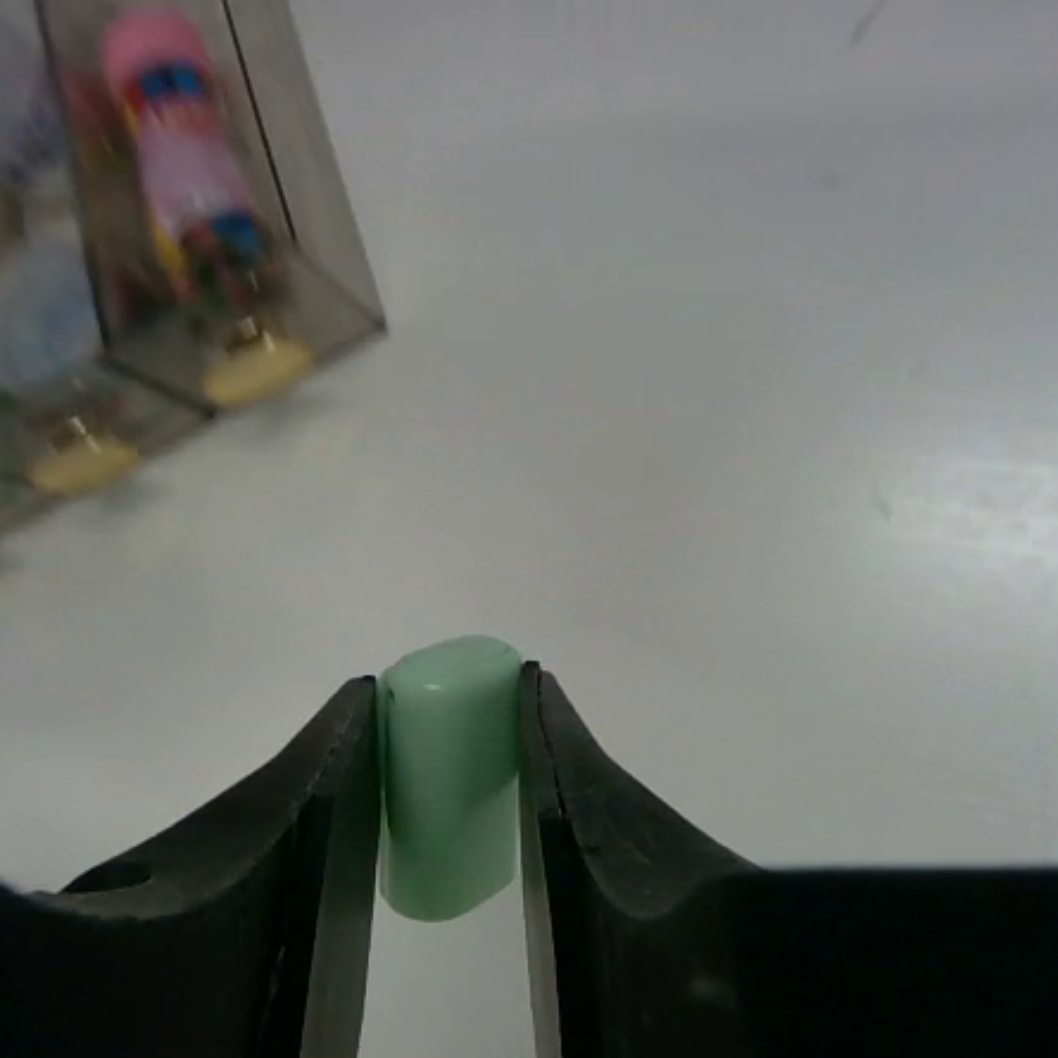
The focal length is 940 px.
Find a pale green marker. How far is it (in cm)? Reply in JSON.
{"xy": [450, 714], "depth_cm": 13.5}
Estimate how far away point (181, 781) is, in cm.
34.8
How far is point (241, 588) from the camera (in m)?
0.351
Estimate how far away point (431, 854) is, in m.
0.142
